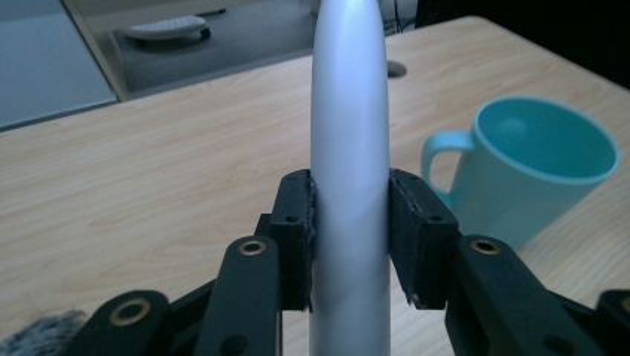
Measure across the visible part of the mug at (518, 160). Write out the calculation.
True span ≈ 9.0 cm
Edges: (480, 111), (561, 215)
Span in pixels = √((561 - 480)² + (215 - 111)²) = 132 px
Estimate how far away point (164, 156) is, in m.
0.340
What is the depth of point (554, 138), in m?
0.246
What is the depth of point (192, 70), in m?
1.465
